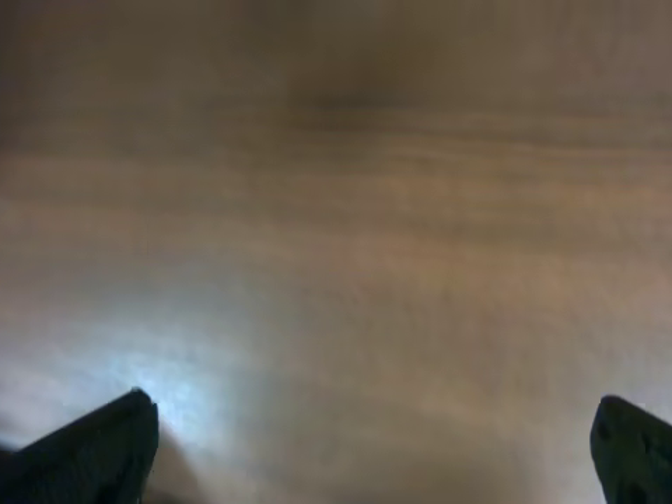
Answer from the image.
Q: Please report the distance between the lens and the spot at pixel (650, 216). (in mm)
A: 262 mm.
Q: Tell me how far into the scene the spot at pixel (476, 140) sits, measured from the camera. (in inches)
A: It's roughly 12.2 in from the lens.
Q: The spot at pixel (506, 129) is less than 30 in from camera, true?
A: Yep
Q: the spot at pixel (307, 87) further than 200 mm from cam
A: Yep
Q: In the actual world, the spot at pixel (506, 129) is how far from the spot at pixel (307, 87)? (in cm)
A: Estimated: 16.2 cm.
